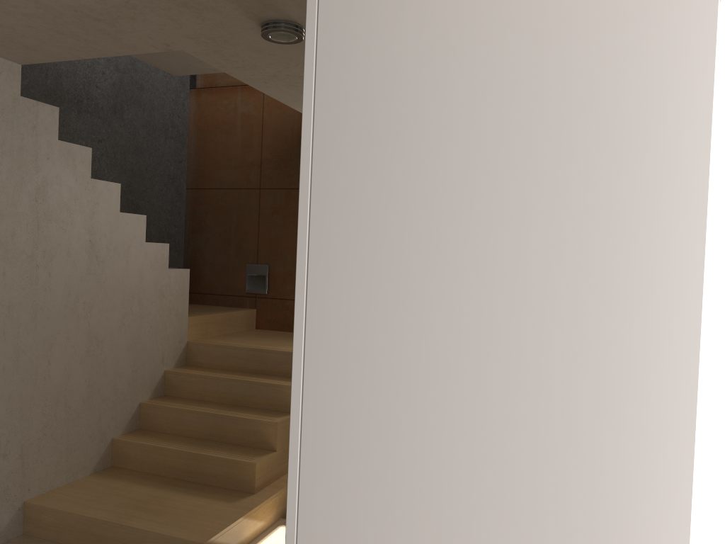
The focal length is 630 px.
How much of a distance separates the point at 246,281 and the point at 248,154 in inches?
45.2

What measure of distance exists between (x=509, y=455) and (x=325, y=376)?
0.31 m

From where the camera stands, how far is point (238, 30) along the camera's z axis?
8.62ft

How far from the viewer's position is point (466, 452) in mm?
941

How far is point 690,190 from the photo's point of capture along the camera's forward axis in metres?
0.83

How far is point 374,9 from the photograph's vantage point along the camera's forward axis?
990mm

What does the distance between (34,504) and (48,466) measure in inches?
9.0

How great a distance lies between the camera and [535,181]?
2.97 feet

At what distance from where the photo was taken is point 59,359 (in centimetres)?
358

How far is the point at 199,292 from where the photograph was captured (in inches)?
230

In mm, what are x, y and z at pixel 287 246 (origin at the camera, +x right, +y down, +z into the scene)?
(-663, -221, 5518)

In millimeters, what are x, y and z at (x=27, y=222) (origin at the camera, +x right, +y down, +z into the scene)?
(-1781, -262, 3343)

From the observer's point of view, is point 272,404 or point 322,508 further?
point 272,404

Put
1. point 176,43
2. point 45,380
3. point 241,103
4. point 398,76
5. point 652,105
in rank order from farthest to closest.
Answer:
point 241,103 → point 45,380 → point 176,43 → point 398,76 → point 652,105

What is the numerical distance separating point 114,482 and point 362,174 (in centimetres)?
342

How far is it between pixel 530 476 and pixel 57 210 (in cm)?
332

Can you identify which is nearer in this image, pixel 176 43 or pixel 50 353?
pixel 176 43

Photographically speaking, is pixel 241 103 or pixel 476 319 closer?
pixel 476 319

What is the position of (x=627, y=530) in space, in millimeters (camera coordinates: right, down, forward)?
(365, 356, 864)

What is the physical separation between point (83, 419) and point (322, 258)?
3318 millimetres

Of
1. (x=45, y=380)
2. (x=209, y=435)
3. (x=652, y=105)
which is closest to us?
(x=652, y=105)

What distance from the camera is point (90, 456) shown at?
3.84 meters

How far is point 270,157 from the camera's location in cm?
557
